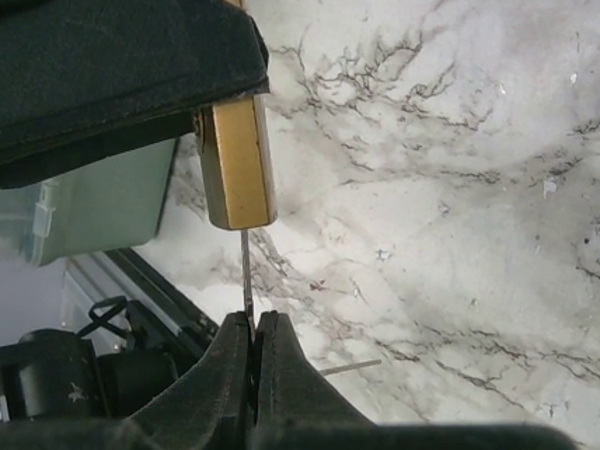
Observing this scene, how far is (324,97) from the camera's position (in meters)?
0.339

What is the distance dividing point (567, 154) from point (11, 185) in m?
0.209

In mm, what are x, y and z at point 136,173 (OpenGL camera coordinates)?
(-134, 42, -451)

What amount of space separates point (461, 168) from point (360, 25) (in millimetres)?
108

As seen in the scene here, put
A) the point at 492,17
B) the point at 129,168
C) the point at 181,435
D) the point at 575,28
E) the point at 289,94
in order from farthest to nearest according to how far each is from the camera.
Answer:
the point at 129,168
the point at 289,94
the point at 492,17
the point at 575,28
the point at 181,435

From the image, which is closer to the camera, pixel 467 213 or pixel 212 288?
pixel 467 213

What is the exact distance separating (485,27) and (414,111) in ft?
0.169

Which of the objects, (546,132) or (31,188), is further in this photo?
(31,188)

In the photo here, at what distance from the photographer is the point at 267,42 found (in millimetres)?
382

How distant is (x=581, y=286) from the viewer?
0.226m

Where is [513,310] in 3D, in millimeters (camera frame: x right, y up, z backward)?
(96, -39, -247)

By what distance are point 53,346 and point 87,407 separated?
5.1 cm

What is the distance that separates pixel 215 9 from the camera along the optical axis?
3.88 inches

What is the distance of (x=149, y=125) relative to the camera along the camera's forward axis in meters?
0.155

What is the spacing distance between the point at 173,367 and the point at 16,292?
1.053 feet

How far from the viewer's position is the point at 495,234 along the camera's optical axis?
0.835ft

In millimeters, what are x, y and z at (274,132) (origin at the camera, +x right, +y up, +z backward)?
(-18, 62, -376)

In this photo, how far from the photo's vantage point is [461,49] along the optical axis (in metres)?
0.269

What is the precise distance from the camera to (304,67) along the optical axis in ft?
1.158

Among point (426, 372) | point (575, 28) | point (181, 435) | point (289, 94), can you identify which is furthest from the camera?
point (289, 94)

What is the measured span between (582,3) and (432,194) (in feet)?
0.336

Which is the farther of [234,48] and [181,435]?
[234,48]

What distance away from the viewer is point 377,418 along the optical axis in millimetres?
306
